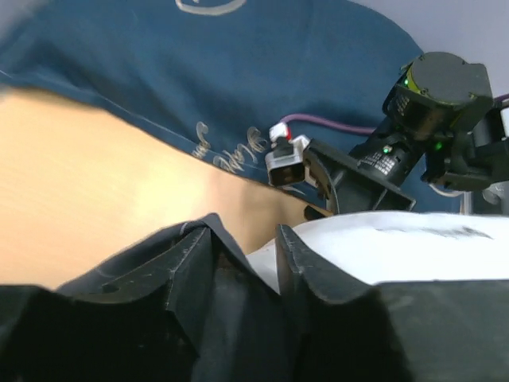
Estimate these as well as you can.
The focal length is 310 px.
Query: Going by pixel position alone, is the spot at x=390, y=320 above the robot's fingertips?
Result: no
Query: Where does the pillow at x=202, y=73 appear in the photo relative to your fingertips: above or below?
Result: above
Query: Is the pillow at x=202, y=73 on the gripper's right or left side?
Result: left
